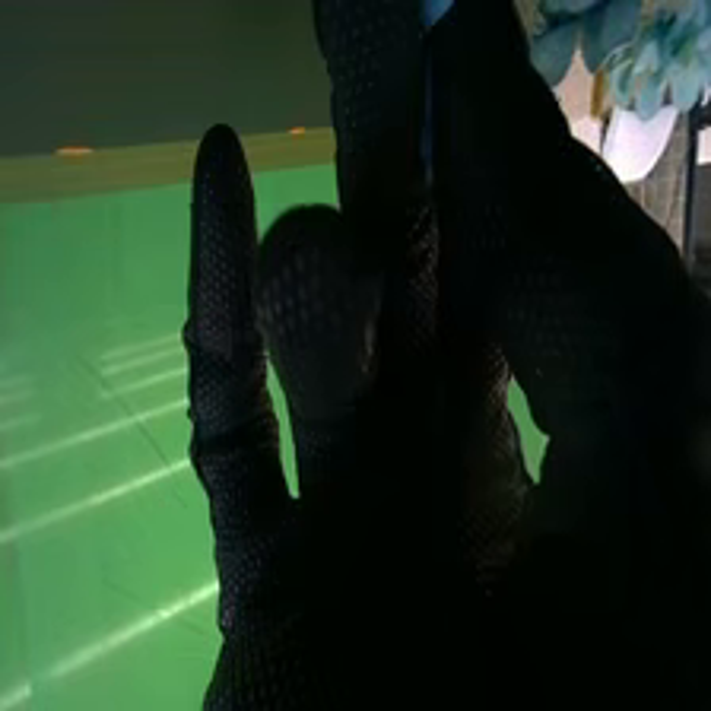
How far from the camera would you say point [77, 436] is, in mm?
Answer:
651 mm
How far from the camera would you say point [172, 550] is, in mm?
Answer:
732 mm
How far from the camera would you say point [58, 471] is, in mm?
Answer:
646 mm
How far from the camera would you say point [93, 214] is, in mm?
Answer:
627 mm
